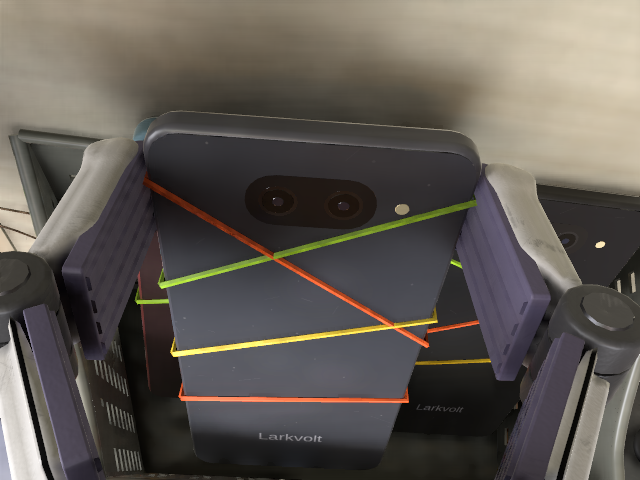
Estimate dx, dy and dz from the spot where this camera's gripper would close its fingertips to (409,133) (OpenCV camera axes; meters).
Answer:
(0.021, -0.017, -0.010)

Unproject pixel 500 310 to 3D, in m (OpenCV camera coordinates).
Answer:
(0.036, 0.014, 0.117)

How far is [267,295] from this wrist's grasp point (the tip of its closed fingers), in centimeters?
3.3

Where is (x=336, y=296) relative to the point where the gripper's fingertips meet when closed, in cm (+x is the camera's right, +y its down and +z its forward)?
(0.7, 2.1, 2.2)

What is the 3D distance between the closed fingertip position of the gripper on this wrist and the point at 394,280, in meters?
0.03

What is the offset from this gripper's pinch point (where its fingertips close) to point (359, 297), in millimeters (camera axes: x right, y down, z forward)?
(13, 21, 23)

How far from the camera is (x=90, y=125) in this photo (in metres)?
0.18

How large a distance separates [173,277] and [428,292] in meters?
0.07

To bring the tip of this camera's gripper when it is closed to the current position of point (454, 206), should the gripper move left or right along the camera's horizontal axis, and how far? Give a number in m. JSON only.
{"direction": "right", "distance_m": 0.033}

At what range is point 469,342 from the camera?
0.814 feet

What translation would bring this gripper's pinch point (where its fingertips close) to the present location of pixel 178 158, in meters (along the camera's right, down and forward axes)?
(-0.028, -0.012, -0.010)

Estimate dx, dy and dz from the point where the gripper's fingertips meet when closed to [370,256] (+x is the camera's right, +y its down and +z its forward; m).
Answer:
(0.015, 0.010, 0.011)

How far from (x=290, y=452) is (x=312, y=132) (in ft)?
0.48

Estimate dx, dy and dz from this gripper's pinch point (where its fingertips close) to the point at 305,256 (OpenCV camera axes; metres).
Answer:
(-0.001, 0.010, 0.011)

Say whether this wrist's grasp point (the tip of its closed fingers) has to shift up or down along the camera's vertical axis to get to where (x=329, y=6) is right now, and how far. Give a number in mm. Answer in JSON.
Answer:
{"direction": "up", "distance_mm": 46}

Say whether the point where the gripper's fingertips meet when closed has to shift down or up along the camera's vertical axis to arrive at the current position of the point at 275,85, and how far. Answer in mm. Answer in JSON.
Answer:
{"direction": "up", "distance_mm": 35}

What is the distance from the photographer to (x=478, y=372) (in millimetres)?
264

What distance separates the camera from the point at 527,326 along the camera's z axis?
0.11m

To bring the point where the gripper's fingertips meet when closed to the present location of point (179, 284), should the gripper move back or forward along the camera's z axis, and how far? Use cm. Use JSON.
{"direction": "forward", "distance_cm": 2.0}
